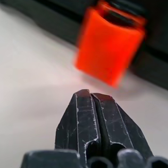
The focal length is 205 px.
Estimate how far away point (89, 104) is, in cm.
8.0
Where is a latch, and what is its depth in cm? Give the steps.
Location: (109, 45)
Edges: (90, 75), (122, 10)
Span in the image = √((122 − 90)² + (75 − 10)²) = 72 px
Actual span ≈ 3.6 cm
Depth = focal length × actual span ÷ span in the image = 205 × 3.6 ÷ 72 = 10.2 cm
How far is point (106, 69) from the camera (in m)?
0.11
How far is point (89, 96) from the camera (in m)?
0.09
